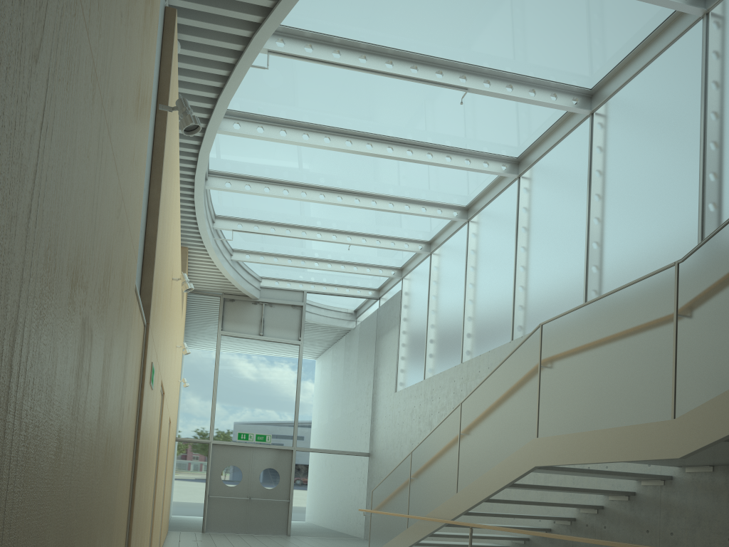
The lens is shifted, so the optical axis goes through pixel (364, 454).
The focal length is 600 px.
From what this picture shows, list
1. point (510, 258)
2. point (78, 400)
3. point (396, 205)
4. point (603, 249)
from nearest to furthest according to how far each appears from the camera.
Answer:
point (78, 400) → point (603, 249) → point (510, 258) → point (396, 205)

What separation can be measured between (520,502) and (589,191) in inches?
158

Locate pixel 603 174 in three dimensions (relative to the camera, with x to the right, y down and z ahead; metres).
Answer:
(2.82, -3.31, 7.15)

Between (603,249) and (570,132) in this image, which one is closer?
(603,249)

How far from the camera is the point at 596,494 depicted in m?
6.61

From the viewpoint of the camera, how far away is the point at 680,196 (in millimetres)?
5955

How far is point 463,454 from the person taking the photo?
6.58 metres

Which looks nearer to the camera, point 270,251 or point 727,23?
point 727,23

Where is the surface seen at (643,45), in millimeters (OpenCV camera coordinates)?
(3017, -4430, 6547)

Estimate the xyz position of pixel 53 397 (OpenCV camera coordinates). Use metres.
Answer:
(-0.66, -0.12, 1.29)

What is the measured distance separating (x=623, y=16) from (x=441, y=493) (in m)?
5.28

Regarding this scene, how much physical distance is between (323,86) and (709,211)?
4599mm

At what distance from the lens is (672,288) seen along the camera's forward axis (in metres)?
3.85

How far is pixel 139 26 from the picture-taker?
219cm

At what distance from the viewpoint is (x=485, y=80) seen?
7.06 meters

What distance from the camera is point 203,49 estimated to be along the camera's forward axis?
596cm

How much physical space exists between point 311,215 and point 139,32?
930 centimetres

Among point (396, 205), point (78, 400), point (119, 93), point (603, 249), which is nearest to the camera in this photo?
point (78, 400)

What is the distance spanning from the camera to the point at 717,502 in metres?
5.22

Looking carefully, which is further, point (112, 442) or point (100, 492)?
point (112, 442)

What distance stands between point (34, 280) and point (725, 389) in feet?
11.5

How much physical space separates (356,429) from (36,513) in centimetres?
1408

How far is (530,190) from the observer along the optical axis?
8.73 m
